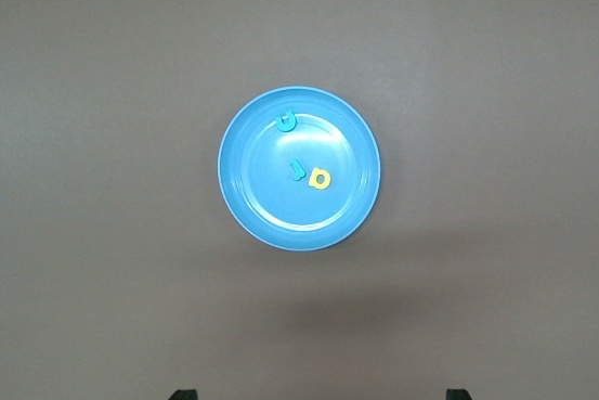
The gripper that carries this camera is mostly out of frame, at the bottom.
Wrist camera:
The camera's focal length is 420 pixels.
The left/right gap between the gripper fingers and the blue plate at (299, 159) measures 5.4 cm left.
